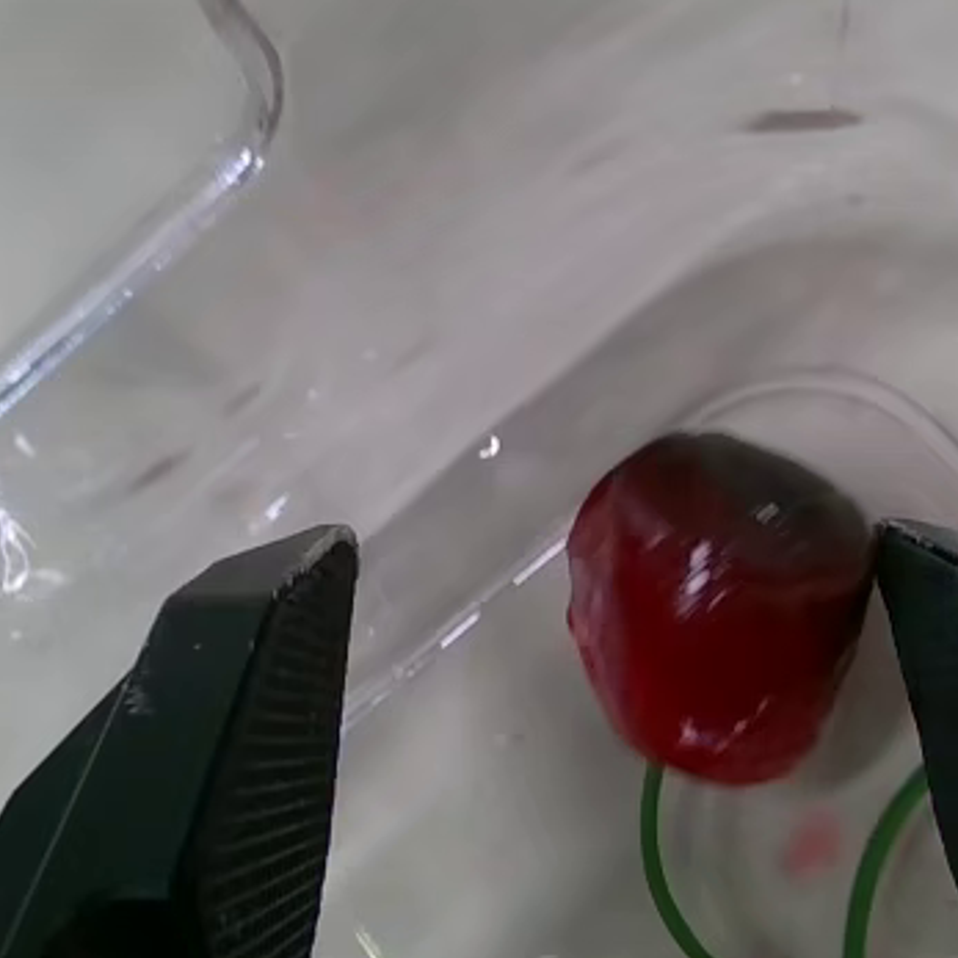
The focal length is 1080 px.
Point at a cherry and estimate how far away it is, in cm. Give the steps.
Position in the image: (719, 559)
Endpoints: (652, 760), (762, 450)
Size in the image = √((762 − 652)² + (760 − 450)²) = 329 px
True size ≈ 3.3 cm
Depth = focal length × true size / size in the image = 1080 × 3.3 / 329 = 10.8 cm
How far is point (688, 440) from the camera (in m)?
0.115
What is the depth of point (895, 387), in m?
0.118
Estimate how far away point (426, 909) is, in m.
0.124
